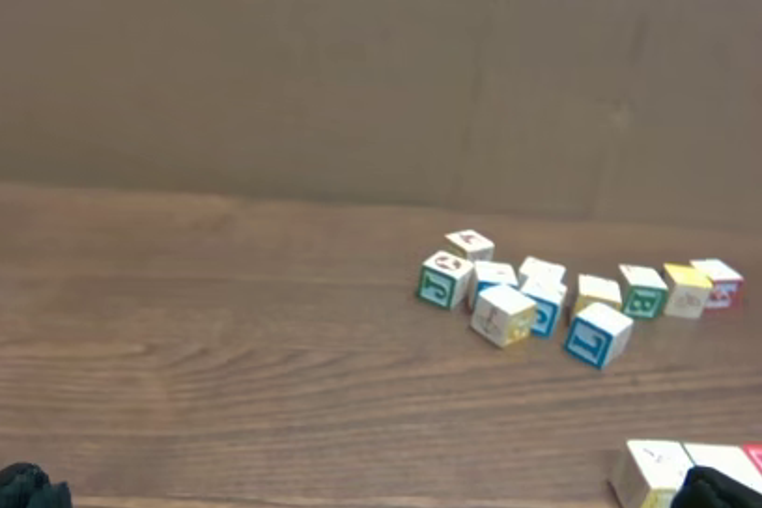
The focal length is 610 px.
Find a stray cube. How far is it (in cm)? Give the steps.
Position in the image: (503, 318)
Opposite edges: (477, 303), (529, 329)
Apparent size = sqrt((529 - 477)^2 + (329 - 303)^2) = 58 px
True size: about 4.0 cm
Depth = focal length * true size / apparent size = 610 * 4.0 / 58 = 42.1 cm
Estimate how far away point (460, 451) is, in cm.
33.5
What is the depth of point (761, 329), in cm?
47.8
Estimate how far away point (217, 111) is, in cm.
57.9
